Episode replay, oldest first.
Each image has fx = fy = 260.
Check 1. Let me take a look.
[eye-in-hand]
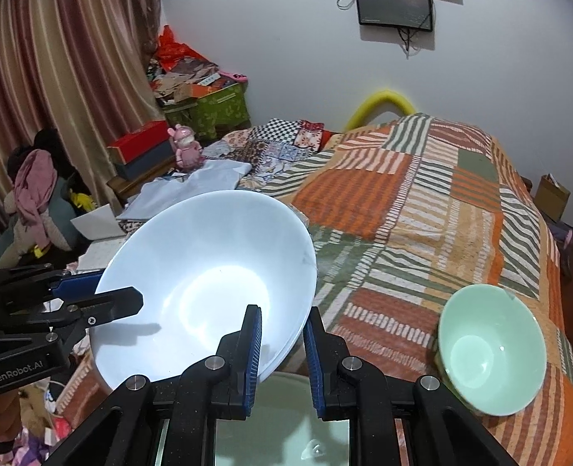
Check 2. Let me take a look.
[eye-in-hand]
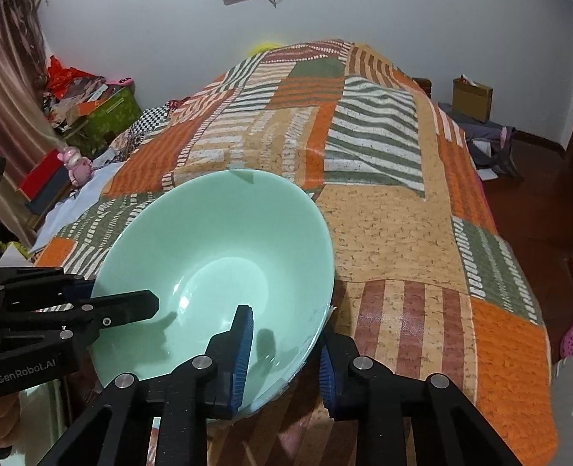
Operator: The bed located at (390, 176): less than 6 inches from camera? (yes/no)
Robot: no
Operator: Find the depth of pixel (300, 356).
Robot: Estimated at 3.4 inches.
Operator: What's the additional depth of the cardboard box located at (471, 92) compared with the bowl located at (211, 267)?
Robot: Depth difference is 26.6 inches.
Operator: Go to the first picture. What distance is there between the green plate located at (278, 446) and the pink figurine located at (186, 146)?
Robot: Looks like 43.2 inches.
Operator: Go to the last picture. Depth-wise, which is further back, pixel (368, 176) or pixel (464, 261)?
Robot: Pixel (368, 176) is more distant.
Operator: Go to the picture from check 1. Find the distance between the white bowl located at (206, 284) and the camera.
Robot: 7.0 inches, roughly.
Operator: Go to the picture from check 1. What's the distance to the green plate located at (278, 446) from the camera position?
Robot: Close to 6.3 inches.
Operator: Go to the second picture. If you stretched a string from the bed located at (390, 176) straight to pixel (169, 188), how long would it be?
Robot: 10.9 inches or so.
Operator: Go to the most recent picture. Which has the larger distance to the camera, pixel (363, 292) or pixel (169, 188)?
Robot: Pixel (169, 188) is farther.
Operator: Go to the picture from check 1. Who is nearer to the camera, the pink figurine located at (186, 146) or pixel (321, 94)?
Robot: The pink figurine located at (186, 146) is nearer.
